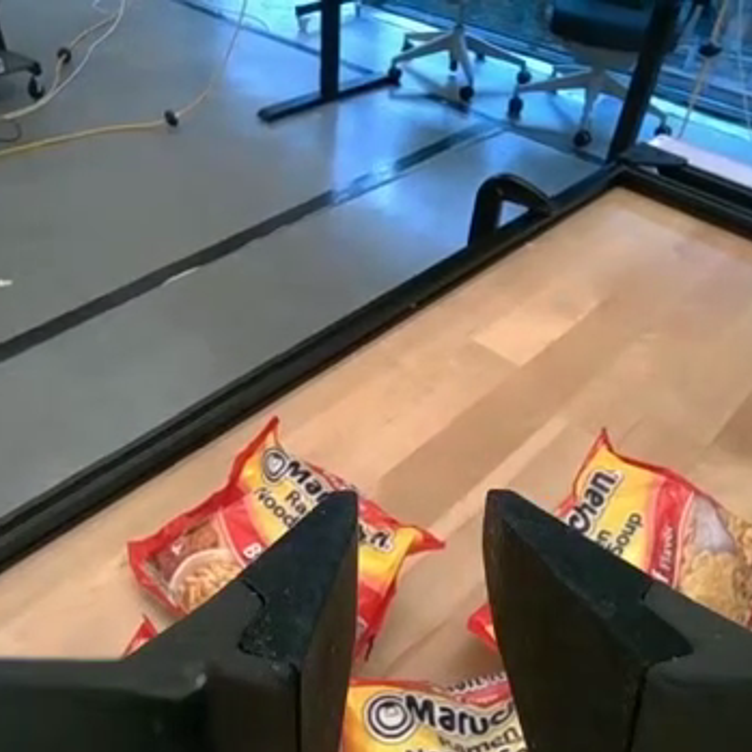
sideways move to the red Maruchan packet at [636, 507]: right: 140 millimetres
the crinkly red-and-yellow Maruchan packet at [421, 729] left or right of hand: right
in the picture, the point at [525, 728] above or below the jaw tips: below
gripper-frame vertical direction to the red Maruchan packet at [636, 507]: down
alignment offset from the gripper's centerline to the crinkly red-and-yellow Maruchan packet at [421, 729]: right: 18 millimetres, down: 180 millimetres
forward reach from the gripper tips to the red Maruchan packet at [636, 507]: 232 millimetres
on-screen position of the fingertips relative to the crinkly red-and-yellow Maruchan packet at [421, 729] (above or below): above
